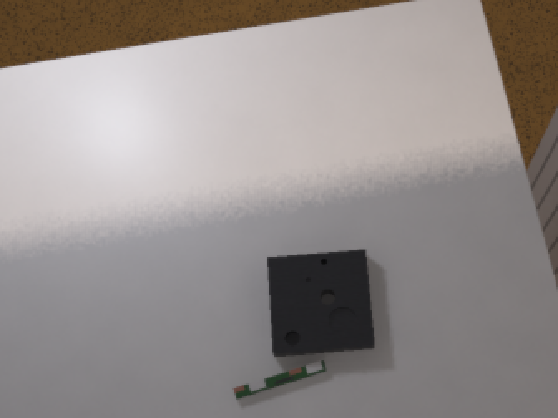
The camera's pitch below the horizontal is 68 degrees.
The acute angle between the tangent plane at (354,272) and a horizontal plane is 0 degrees.
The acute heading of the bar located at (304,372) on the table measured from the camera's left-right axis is 16 degrees.
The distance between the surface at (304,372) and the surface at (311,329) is 52 millimeters.
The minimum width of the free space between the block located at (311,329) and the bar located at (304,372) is 10 millimeters.
